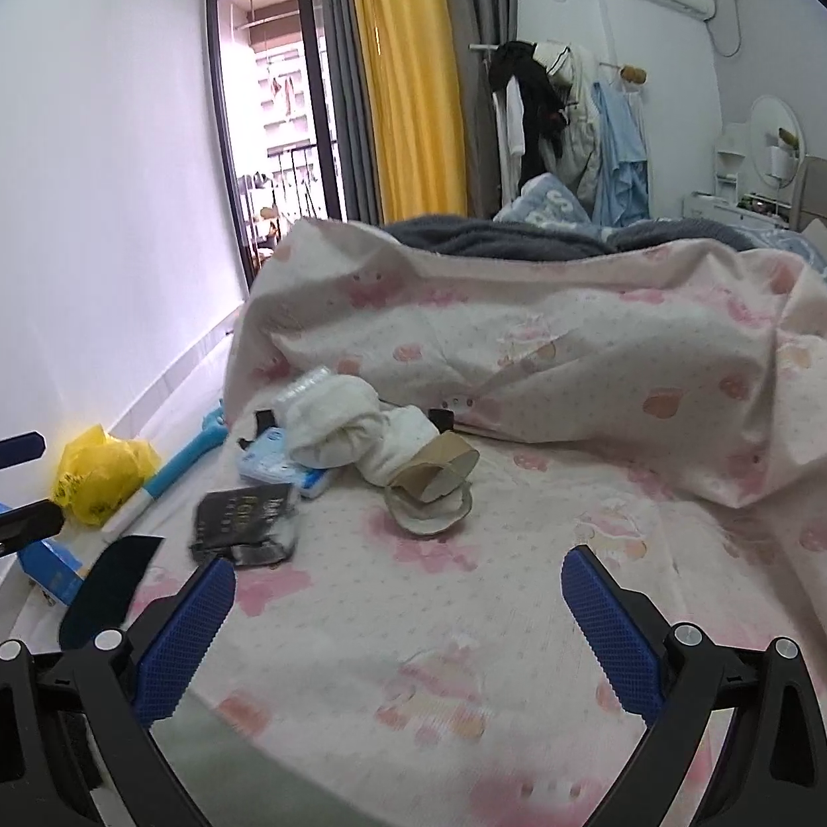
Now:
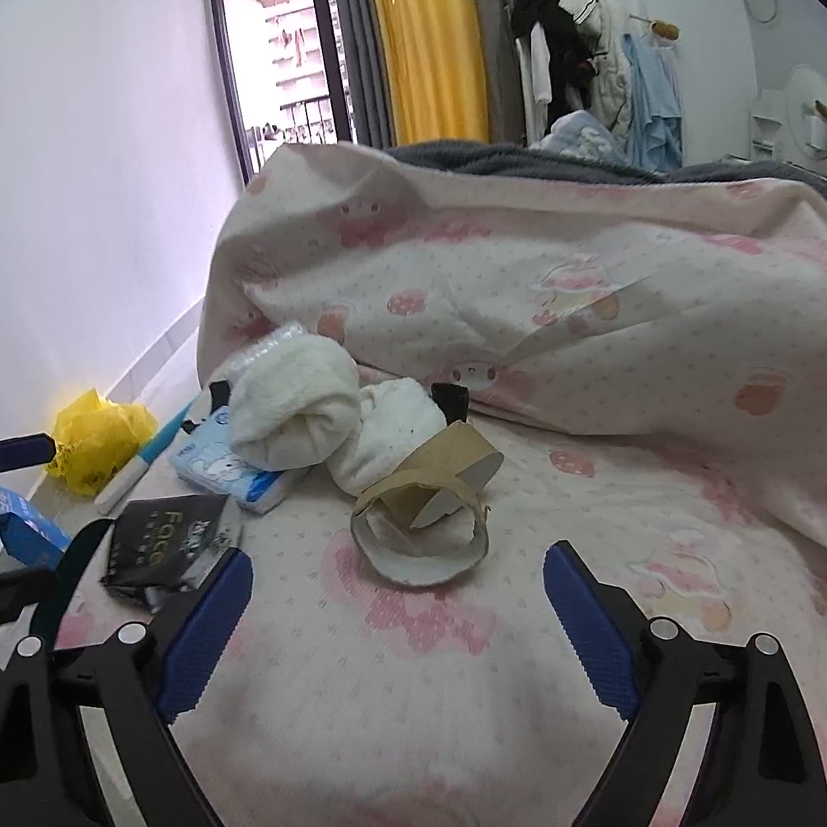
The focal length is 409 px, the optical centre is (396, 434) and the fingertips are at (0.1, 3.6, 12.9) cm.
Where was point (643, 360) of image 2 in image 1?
[573, 386]
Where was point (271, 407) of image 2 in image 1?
[324, 422]
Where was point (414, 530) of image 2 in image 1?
[422, 503]
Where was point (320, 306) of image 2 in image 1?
[340, 354]
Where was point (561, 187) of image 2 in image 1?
[518, 265]
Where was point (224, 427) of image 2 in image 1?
[276, 441]
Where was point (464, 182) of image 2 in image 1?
[449, 261]
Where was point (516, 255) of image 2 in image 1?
[486, 316]
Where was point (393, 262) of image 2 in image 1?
[395, 321]
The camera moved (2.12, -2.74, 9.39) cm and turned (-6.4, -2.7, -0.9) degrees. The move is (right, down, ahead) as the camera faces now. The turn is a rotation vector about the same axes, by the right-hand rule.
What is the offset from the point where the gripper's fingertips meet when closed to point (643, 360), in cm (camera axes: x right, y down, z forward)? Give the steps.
In image 1: (573, 386)
Lens distortion: too large to triangulate
Estimated depth ≈ 17.5 cm
Right of the camera ≈ 12.3 cm
Down from the camera ≈ -3.7 cm
From the fingertips = (right, down, depth) - fingertips = (12.3, -3.7, 17.5) - (0.1, 3.6, 12.9) = (12.2, -7.3, 4.6) cm
Between the fingers? no
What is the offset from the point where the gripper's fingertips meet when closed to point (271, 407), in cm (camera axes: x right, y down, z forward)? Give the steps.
In image 1: (324, 422)
Lens distortion: small
With the camera's turn undone = (324, 422) rotated by (6.4, 2.7, 0.9) degrees = (344, 375)
Shift in x = 344 - 271 = 73 px
Pixels from centre = 344 - 396 = -52 px
Depth = (focal length × move right - pixels from centre × move ahead) / shift = (409 × 2.12 - (-52) × 9.39) / 73 = (867.08 - (-488.28)) / 73 = 1355.36 / 73 = 18.6 cm
Right of the camera ≈ -5.9 cm
Down from the camera ≈ -1.3 cm
From the fingertips = (right, down, depth) - fingertips = (-5.9, -1.3, 18.6) - (0.1, 3.6, 12.9) = (-6.0, -4.9, 5.7) cm
Between the fingers? no
